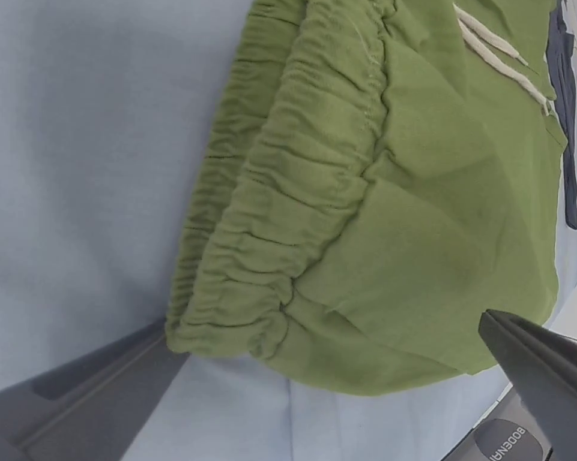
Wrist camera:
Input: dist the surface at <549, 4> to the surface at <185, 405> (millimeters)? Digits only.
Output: 584
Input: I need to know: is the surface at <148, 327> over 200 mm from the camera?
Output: No.
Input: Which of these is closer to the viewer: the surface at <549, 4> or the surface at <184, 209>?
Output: surface at <184, 209>
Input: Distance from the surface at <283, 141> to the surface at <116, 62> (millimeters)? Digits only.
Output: 50
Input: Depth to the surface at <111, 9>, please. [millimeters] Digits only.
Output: 65
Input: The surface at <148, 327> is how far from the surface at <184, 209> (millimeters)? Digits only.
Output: 35
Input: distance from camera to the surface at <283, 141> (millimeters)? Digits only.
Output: 74
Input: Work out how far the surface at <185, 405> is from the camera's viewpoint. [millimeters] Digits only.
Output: 89
